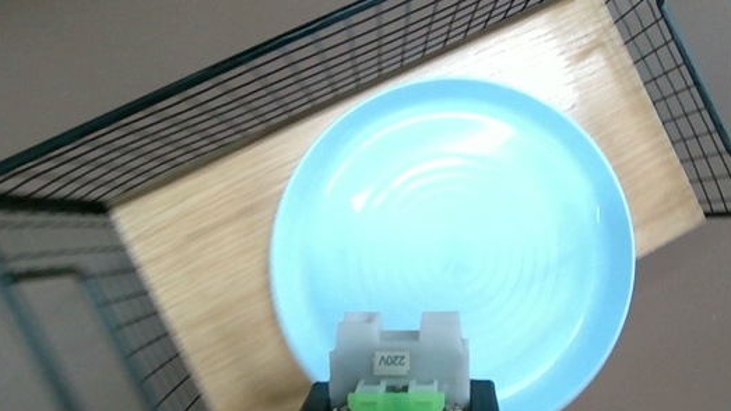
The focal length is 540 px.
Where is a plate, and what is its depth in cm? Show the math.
Pixel: (453, 195)
Edges: (282, 199), (631, 291)
Apparent size = √((631 - 282)² + (291 - 199)²) = 361 px
True size ≈ 18.3 cm
Depth = focal length · true size / apparent size = 540 · 18.3 / 361 = 27.4 cm
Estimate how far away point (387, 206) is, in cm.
28.7
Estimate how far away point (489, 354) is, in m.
0.291
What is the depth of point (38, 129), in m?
0.407
